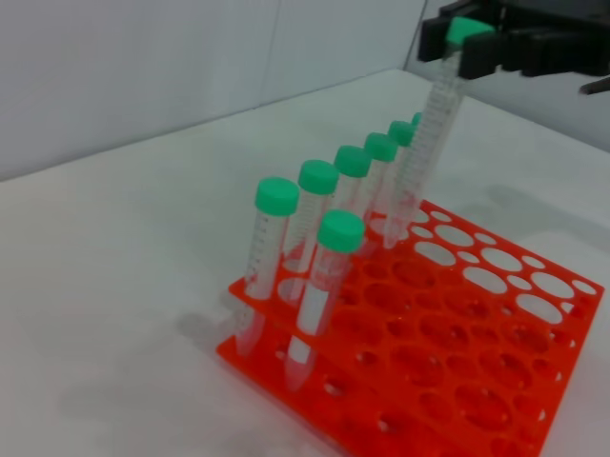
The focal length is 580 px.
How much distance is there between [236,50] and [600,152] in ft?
1.757

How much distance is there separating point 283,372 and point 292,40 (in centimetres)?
45.0

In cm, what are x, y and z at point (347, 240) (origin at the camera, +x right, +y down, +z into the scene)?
(2.1, 0.4, 25.3)

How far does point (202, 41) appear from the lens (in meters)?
0.531

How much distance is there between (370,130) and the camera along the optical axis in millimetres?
675

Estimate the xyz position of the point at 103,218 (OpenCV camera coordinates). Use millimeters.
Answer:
(-134, -9, 402)

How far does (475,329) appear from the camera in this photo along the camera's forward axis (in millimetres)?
339

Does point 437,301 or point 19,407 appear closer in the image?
point 19,407

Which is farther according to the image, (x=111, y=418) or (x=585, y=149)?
(x=585, y=149)

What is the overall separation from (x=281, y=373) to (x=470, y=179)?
388 millimetres

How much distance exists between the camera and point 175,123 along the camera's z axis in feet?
1.801

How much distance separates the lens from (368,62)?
2.792 ft

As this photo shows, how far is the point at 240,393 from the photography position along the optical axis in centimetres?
30.3

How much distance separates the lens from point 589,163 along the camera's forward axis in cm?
76.0

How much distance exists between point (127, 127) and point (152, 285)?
0.642 ft

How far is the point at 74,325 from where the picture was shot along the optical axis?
31.5 cm

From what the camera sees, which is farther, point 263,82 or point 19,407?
point 263,82

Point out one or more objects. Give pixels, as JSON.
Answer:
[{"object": "tube", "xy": [428, 153]}]
